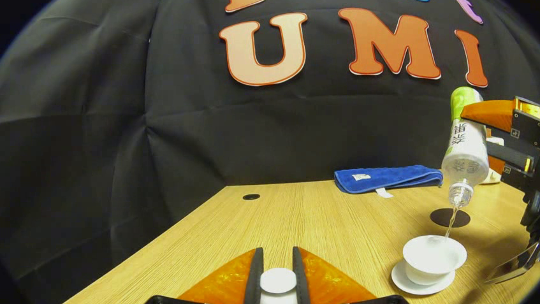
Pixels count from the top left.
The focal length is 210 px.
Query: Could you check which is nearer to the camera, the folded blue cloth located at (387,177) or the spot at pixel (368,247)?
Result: the spot at pixel (368,247)
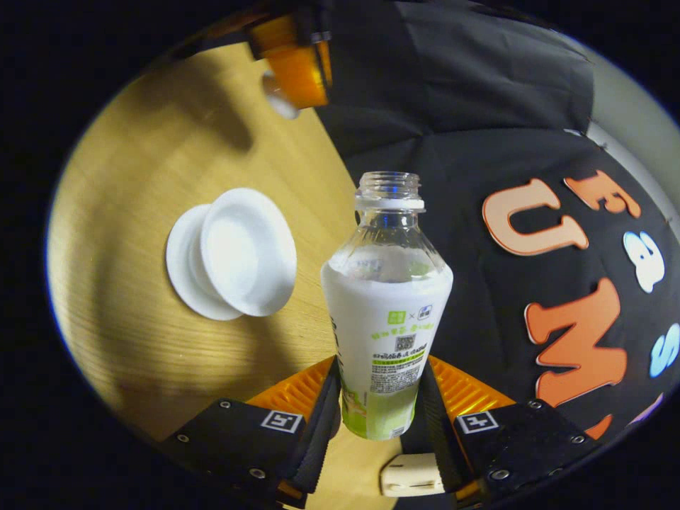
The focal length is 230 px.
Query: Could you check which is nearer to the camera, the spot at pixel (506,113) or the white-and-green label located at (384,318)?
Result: the white-and-green label located at (384,318)
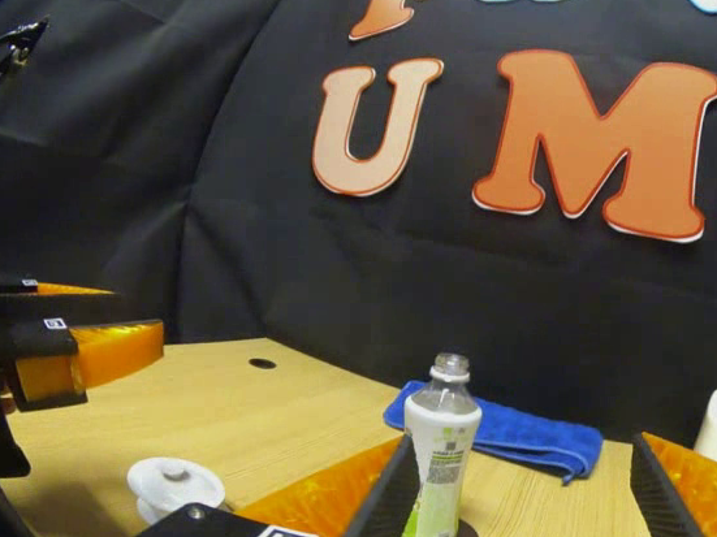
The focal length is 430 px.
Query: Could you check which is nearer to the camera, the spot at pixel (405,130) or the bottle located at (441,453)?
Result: the bottle located at (441,453)
